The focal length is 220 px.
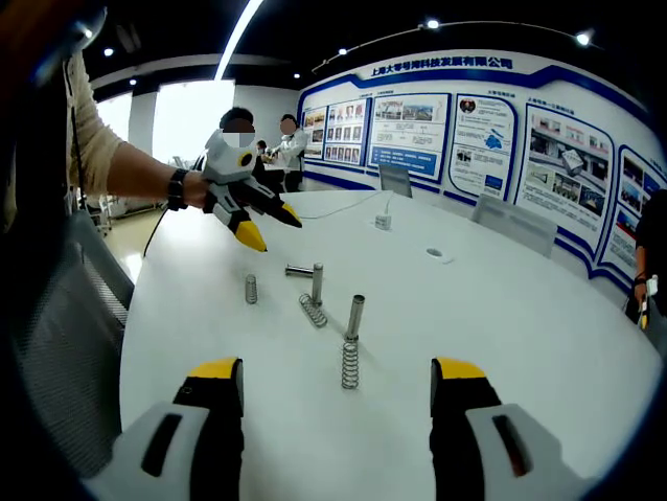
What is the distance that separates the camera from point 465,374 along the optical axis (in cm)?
10.7

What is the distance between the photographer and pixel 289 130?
235.3 centimetres

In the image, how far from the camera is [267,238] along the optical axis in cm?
46.2

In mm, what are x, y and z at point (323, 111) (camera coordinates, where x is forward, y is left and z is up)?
(3460, 190, 2549)

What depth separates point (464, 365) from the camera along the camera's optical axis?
11.7 cm

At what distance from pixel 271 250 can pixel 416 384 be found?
1.115ft

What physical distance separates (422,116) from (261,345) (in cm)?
263.4

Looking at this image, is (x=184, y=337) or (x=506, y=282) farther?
(x=506, y=282)

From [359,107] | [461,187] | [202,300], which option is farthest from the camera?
[359,107]

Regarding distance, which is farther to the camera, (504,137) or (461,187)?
(461,187)

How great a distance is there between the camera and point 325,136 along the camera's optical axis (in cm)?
355.3

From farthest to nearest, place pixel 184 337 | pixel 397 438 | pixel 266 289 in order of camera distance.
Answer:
pixel 266 289 → pixel 184 337 → pixel 397 438

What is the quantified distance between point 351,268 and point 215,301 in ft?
0.740

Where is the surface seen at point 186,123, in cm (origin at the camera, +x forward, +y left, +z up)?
(301.3, 281.9, 245.4)

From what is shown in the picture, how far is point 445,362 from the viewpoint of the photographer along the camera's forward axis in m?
0.125

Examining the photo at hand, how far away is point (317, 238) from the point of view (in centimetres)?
48.7

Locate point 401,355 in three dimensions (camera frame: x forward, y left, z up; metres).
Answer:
(0.210, -0.074, -0.112)

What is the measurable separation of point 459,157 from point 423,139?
0.487 metres

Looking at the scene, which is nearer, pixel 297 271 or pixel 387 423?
pixel 387 423

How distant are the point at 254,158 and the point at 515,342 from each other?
0.478 meters

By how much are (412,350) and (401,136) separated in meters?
2.667

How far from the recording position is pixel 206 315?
0.762 ft

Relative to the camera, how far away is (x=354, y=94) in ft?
9.033
